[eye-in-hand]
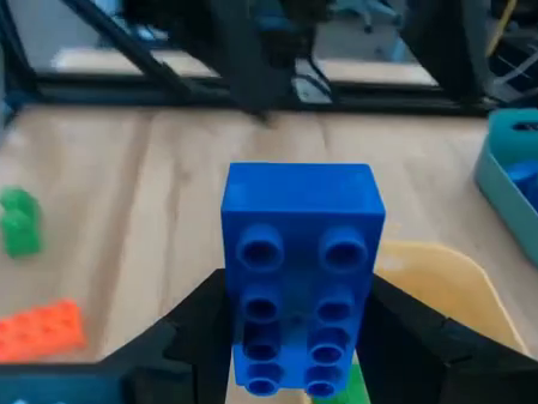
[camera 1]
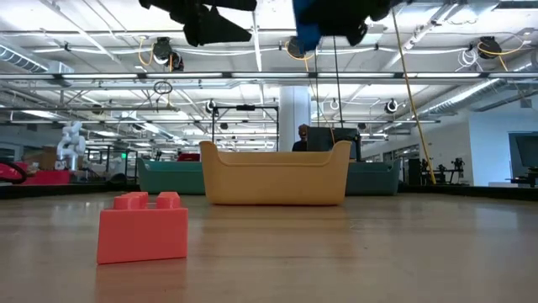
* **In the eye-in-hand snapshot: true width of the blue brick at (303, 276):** 32 mm
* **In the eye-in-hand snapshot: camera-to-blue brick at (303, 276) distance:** 88 mm
